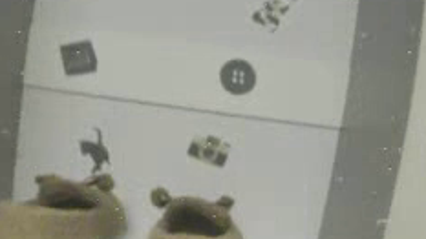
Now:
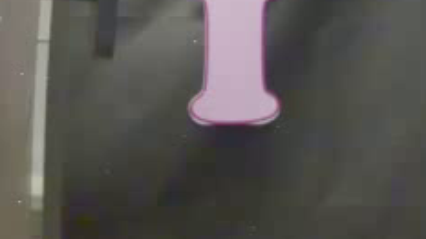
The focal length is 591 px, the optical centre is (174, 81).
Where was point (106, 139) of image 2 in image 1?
hidden
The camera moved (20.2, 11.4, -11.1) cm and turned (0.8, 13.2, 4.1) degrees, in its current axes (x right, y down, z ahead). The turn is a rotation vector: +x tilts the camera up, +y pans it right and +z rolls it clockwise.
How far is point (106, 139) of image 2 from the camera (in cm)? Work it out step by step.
In image 1: hidden, so can't triangulate
Depth by eye ≈ 105.5 cm
